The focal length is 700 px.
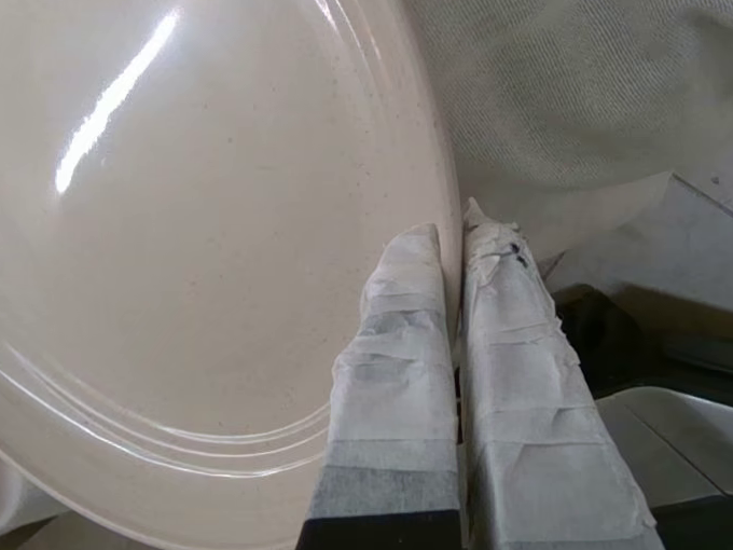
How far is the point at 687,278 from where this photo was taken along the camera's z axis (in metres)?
0.635

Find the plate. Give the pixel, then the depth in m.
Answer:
(133,156), 0.187 m

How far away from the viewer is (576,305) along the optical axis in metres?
0.629

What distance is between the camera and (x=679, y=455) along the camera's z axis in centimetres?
43.2

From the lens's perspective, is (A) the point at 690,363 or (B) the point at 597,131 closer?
(B) the point at 597,131

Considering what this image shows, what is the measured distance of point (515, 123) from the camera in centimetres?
16.9

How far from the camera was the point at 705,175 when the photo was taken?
59.2 cm

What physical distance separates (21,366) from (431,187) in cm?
15.5

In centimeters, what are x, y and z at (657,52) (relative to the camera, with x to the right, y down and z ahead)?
(6.6, -5.1, 15.5)

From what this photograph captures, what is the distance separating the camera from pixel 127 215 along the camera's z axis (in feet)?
0.641

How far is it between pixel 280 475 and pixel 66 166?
10.5 cm

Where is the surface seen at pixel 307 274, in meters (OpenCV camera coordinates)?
(-0.015, 0.000, 0.177)

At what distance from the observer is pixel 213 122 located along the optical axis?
173mm

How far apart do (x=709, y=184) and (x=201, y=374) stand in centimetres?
53.2

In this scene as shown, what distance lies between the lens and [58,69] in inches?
7.37

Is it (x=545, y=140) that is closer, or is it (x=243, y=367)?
(x=545, y=140)

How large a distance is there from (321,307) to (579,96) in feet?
0.270

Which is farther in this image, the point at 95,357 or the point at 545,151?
the point at 95,357
